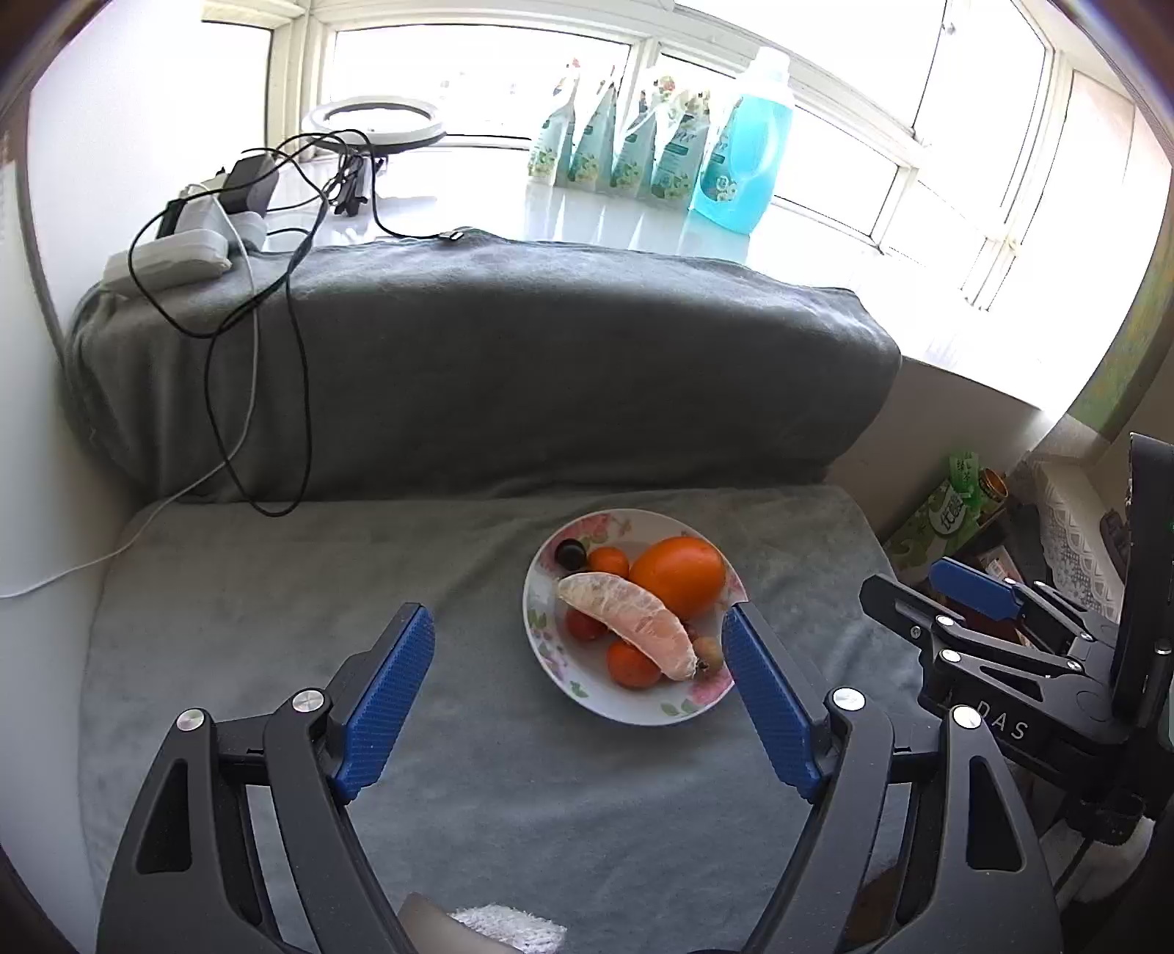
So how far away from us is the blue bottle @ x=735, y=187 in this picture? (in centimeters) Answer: 51.1 centimeters from the camera.
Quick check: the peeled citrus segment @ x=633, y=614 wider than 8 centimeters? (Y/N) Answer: N
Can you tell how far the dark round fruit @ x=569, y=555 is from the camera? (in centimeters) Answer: I'd estimate 33.3 centimeters.
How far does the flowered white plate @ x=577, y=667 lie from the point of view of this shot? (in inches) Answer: Around 11.6 inches.
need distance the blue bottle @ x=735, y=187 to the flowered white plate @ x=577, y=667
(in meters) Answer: Roughly 0.633 meters.
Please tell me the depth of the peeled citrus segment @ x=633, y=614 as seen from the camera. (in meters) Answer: I'd say 0.292 meters.
